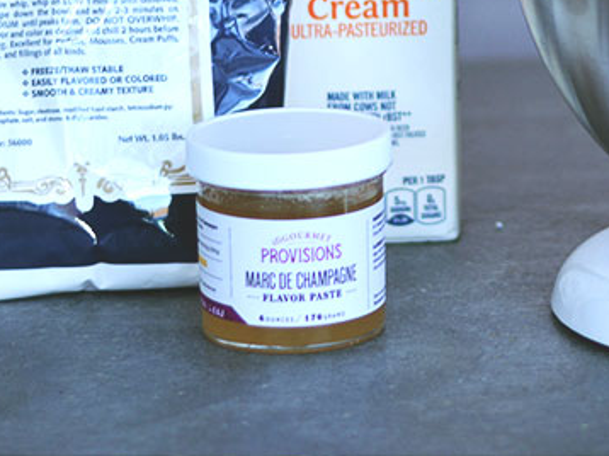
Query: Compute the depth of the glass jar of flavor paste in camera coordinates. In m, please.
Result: 1.23m
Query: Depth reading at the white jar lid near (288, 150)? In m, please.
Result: 1.25m
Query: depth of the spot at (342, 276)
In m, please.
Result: 1.24m
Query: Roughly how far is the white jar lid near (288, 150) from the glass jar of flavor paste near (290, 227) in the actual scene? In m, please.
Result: 0.03m
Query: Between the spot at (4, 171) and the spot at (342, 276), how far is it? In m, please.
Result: 0.14m
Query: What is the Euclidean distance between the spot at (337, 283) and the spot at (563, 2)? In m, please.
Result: 0.13m
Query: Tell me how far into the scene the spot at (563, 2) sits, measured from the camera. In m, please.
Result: 1.22m
